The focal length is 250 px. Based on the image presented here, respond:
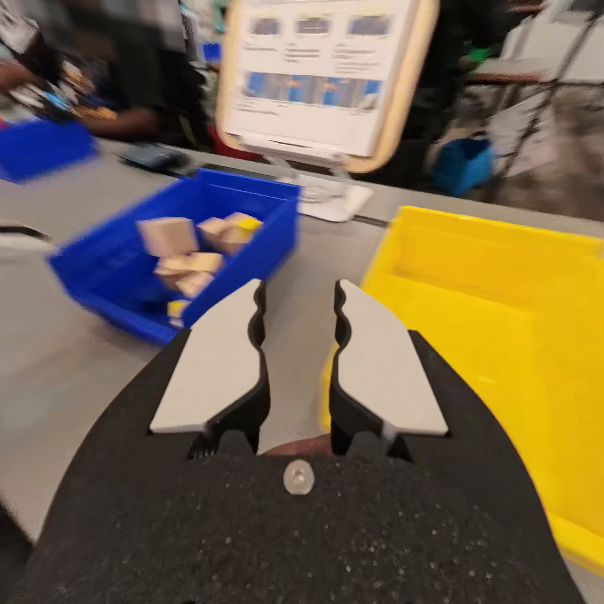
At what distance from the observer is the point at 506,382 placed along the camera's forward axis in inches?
10.96

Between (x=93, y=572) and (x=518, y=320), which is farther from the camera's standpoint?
(x=518, y=320)

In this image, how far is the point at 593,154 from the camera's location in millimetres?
2339

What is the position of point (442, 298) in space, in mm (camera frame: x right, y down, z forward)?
(202, -6, 366)

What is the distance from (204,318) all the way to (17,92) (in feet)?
5.806

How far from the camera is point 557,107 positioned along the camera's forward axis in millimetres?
3379

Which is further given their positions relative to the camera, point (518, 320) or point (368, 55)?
point (368, 55)

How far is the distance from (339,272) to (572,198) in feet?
8.091

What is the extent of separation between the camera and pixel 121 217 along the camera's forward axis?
0.361 m

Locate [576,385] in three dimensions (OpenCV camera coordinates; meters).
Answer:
(0.253, 0.077, 0.234)

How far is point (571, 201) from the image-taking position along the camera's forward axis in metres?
1.811

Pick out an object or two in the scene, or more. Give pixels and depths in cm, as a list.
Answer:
- blue bag [464, 163]: 171.4 cm
- blue box [248, 261]: 32.1 cm
- white stand [333, 199]: 56.9 cm
- yellow box [474, 310]: 34.8 cm
- framed instruction sheet [313, 78]: 40.3 cm

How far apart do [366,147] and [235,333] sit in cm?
41.2

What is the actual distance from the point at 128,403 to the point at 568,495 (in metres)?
0.320

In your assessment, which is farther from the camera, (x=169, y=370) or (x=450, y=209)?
(x=450, y=209)

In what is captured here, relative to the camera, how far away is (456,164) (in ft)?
5.771

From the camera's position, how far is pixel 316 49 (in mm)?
392

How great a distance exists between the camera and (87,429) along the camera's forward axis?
267 mm
